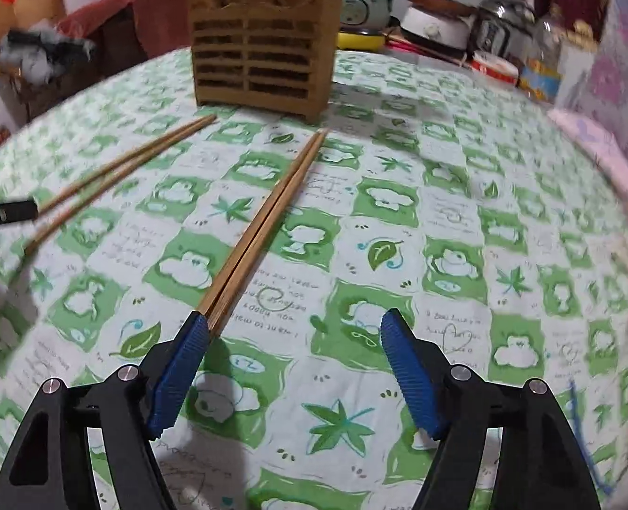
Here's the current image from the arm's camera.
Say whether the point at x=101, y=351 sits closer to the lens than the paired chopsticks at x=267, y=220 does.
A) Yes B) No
A) Yes
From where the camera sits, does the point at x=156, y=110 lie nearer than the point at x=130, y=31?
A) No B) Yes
B) Yes
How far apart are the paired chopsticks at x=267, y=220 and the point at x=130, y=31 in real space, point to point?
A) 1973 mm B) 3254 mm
A) 1973 mm
